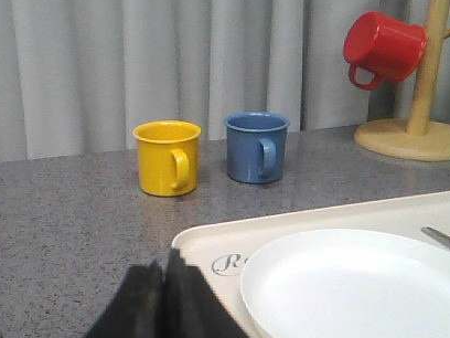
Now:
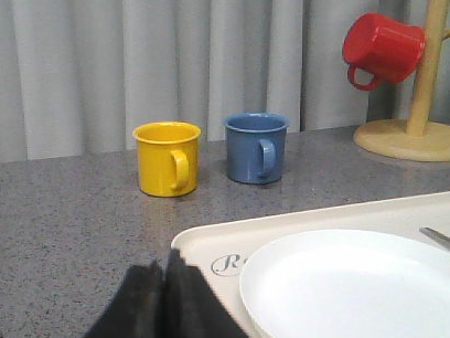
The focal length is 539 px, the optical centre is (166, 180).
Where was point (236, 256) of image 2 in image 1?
[237, 256]
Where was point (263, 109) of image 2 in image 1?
[263, 109]
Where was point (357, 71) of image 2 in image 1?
[358, 70]
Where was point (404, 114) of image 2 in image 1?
[405, 113]
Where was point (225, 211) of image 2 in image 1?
[225, 210]
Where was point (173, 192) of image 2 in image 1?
[174, 192]
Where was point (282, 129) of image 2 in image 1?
[283, 129]
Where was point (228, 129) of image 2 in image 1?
[229, 129]
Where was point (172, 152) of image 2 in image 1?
[173, 152]
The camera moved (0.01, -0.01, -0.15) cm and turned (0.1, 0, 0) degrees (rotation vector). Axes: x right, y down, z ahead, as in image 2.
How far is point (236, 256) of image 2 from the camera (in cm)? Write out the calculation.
Match in image 1: (237, 256)
Lens distortion: small
Without the rotation = (237, 256) rotated by (-0.1, 0, 0) degrees = (237, 257)
Parallax in x = 237 - 236 = 1 px, too small to triangulate
Estimated depth ≈ 48.5 cm
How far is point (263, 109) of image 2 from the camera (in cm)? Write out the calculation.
Match in image 1: (263, 109)
Lens distortion: small
Without the rotation = (263, 109) rotated by (-0.1, 0, 0) degrees = (263, 110)
Parallax in y = 110 - 109 = 1 px, too small to triangulate
Estimated depth ≈ 82.1 cm
